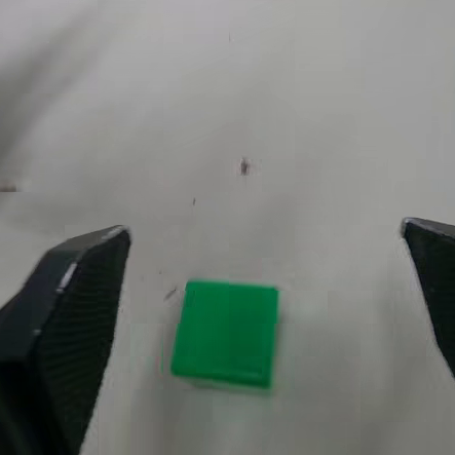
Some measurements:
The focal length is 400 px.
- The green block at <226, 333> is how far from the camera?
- About 11.6 centimetres.
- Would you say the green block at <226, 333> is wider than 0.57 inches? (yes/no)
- Yes.
